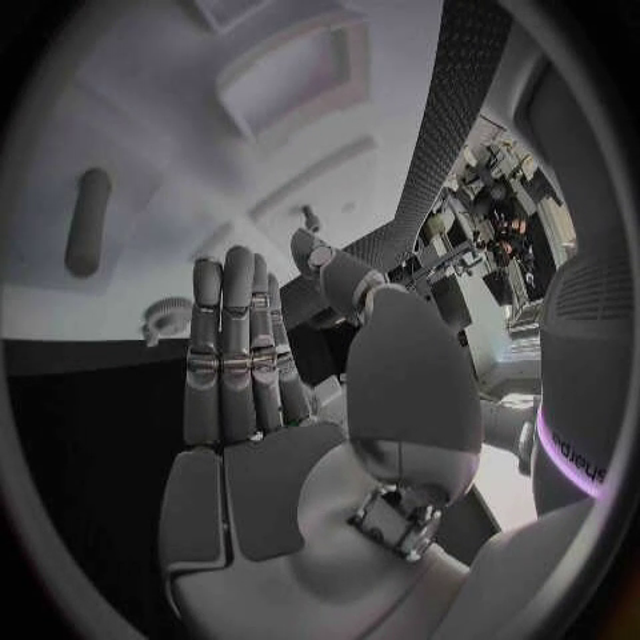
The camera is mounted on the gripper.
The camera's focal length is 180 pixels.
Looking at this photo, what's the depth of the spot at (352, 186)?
146 mm.

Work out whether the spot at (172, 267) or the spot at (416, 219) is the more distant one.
The spot at (416, 219).

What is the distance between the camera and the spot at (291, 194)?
125 mm.

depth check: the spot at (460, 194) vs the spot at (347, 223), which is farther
The spot at (460, 194).

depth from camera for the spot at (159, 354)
259 mm.

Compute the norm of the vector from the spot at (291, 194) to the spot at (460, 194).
2922 mm.

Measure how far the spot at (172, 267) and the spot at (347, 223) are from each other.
194 mm.

